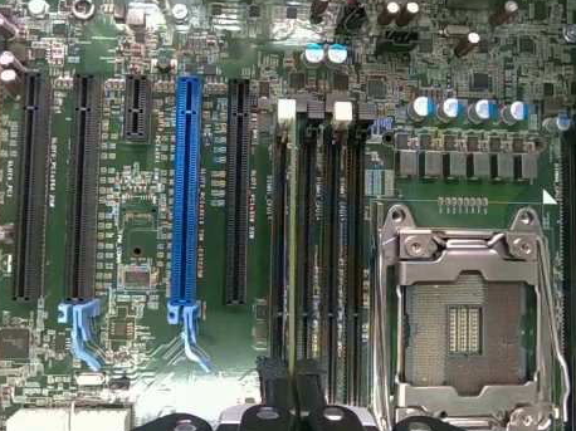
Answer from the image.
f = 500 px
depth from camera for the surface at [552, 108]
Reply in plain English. Approximately 217 millimeters.
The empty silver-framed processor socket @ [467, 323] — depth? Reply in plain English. Depth: 211 millimeters.
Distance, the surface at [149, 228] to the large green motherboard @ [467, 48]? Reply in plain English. They're about 152 millimeters apart.
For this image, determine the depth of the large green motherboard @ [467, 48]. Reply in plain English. Approximately 207 millimeters.
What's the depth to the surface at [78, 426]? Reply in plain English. Its depth is about 189 millimeters.
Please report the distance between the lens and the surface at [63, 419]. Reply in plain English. I'd estimate 189 millimeters.
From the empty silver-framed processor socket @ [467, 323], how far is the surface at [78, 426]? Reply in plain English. Somewhere around 160 millimeters.
